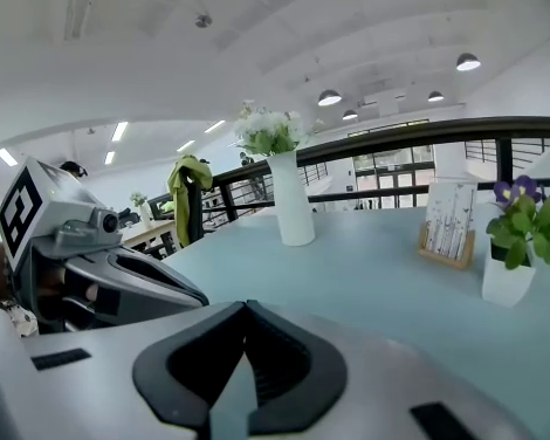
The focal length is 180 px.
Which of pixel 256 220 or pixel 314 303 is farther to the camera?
pixel 256 220

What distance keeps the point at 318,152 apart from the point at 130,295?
2.511 feet

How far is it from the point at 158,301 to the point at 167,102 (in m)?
2.996

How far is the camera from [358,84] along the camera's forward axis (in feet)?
11.737

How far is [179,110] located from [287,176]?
2.826 meters

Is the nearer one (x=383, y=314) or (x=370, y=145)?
(x=383, y=314)

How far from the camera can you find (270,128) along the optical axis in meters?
0.348

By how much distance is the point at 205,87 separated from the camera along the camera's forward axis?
7.873 ft

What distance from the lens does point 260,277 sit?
1.178 feet

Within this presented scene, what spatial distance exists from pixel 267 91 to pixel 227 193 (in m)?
3.669

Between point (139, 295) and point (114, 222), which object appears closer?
point (139, 295)

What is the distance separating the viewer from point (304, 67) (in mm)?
3161

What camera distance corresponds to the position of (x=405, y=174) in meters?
5.005

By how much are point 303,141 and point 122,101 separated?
2.529 meters

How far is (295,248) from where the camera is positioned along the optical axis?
17.87 inches

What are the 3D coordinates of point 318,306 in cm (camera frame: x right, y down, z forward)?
(6.9, 13.1, 25.6)

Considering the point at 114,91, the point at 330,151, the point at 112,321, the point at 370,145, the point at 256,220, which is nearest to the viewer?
the point at 112,321

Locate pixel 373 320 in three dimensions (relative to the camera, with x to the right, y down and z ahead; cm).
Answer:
(13.4, 13.2, 20.7)

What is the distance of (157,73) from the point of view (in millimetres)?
1673

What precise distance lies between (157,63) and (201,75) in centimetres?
79.2

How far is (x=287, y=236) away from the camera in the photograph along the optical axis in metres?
0.469

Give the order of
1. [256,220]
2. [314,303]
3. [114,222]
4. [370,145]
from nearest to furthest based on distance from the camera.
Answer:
[114,222], [314,303], [370,145], [256,220]

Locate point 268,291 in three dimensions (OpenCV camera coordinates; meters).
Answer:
(-0.010, 0.132, 0.312)
